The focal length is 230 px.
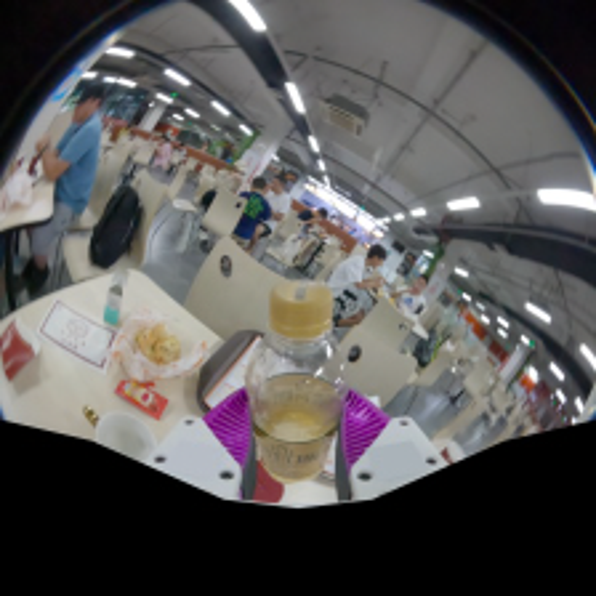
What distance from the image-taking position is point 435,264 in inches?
240.01

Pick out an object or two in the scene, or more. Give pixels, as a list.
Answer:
- white table (81, 400)
- person (81, 147)
- clear glass (294, 413)

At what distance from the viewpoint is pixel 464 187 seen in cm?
337.8

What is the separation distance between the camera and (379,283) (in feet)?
7.557

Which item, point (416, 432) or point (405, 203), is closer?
point (416, 432)

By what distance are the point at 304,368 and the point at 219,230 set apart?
210.5cm

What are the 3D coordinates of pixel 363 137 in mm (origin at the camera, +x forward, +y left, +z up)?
(4098, -1409, 3532)

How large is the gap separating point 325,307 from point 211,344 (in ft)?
1.425

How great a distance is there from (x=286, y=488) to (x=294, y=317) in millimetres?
344

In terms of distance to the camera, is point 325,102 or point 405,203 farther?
point 405,203

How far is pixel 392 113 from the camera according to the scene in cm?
260.5

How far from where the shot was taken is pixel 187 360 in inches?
12.70

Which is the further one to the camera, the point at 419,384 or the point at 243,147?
the point at 243,147

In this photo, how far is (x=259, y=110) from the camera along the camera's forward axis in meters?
4.701

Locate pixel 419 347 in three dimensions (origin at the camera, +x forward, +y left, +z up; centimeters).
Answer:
(233.7, -135.0, -57.0)

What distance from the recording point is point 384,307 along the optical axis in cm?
165.5

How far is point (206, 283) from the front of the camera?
0.721 metres

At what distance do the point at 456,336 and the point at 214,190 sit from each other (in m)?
6.798
